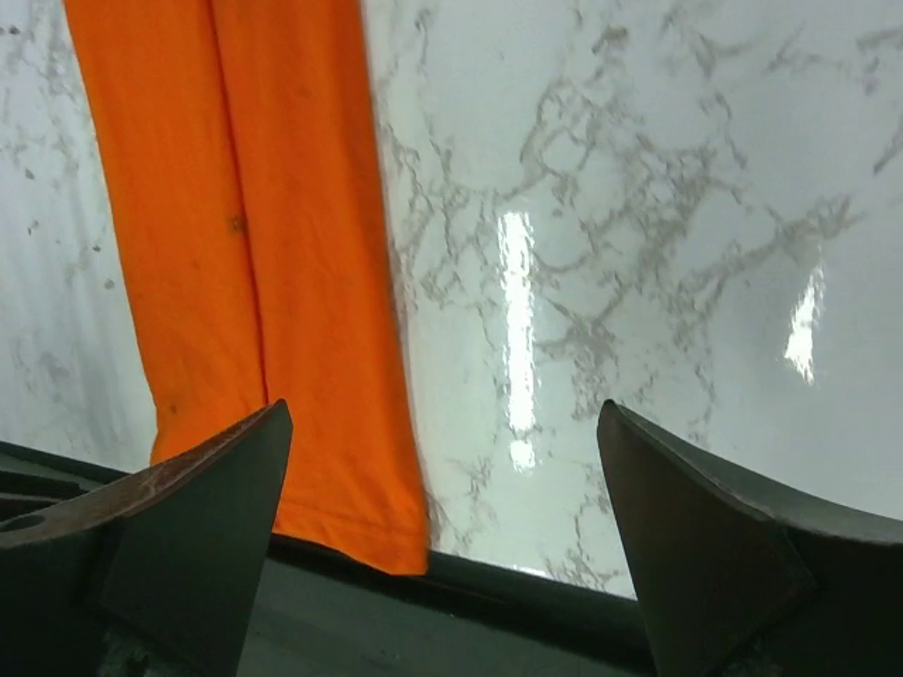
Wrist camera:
Left or right of the claw is the orange cloth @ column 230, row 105?
left
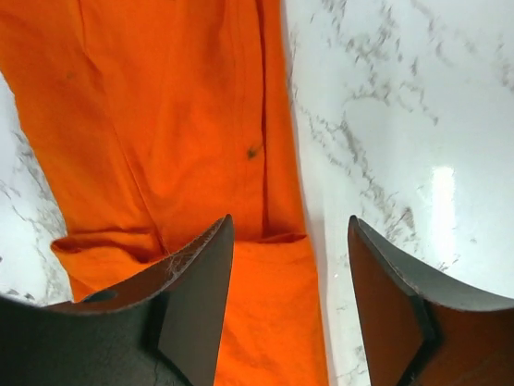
Left or right of the claw is the orange cloth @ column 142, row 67?
left
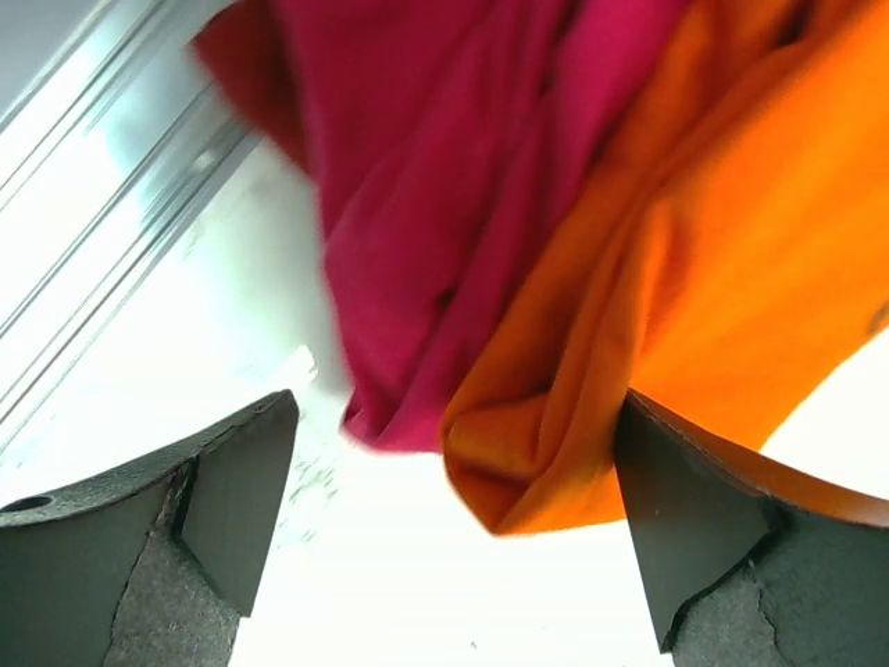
Left or right of the claw is the orange cloth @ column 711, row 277?
right
